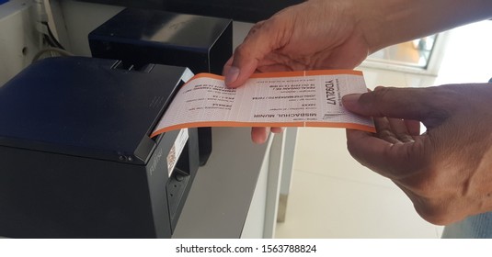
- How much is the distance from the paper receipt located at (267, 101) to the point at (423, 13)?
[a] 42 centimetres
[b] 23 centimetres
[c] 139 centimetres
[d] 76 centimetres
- b
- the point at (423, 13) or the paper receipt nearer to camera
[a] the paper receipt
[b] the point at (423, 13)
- a
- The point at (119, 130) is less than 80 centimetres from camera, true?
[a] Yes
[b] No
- a
